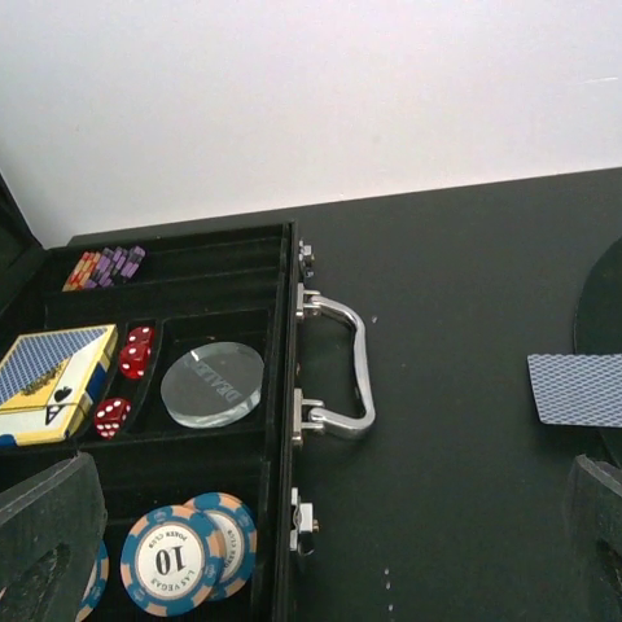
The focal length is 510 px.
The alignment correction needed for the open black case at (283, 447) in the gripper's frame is 23 millimeters left and 79 millimeters down.
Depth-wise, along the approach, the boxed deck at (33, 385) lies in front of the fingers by 169 millimeters.
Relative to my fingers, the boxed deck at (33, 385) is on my left.
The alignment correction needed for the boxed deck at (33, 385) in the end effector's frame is 173 millimeters left and 91 millimeters down.
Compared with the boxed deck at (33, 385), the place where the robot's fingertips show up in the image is lower.
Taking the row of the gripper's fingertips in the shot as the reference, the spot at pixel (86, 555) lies below it.
